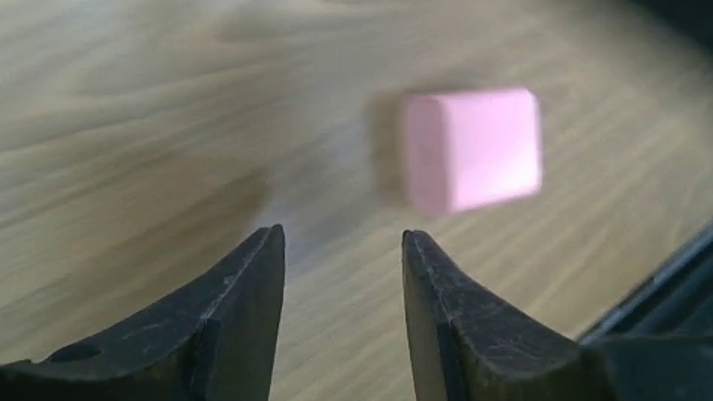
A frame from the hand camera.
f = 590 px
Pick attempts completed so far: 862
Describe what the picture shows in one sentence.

A pink block sits on a wood-grain surface in front of two dark gripper fingers.

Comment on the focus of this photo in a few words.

Soft, with a blurry background

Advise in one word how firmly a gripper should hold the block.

Gently

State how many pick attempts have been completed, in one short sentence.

862 pick attempts have been completed.

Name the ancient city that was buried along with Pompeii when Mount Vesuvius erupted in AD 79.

Herculaneum

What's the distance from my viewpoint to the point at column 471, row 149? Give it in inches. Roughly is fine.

8 inches

